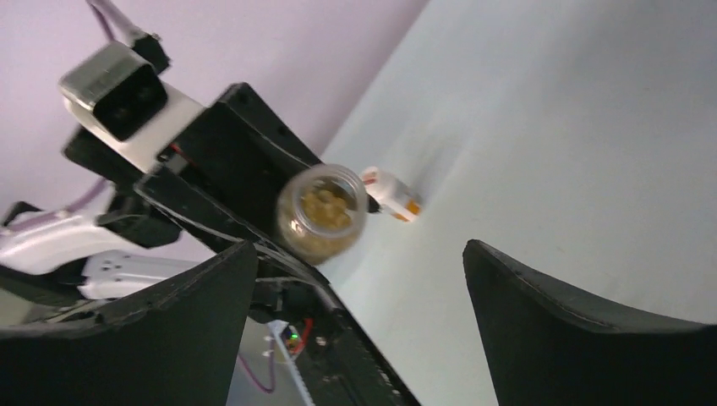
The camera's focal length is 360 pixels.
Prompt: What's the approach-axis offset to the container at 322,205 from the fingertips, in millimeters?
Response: 36 millimeters

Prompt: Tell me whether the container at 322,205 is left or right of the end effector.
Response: left

